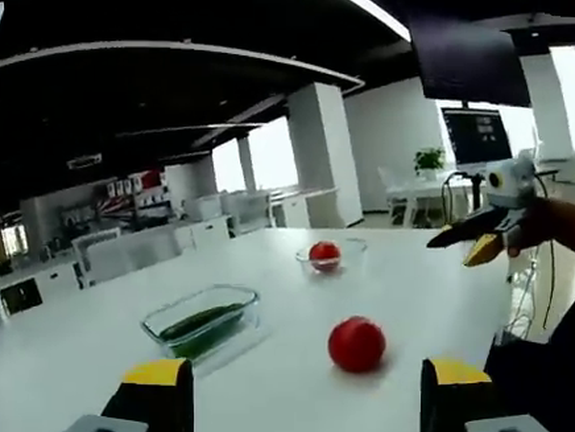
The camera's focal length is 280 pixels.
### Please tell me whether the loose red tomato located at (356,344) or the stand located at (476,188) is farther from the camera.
stand

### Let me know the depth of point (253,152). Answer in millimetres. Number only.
6004

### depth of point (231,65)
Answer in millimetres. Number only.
3509

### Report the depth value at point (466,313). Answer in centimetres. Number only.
34

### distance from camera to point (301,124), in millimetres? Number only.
4633

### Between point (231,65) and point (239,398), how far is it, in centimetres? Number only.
406

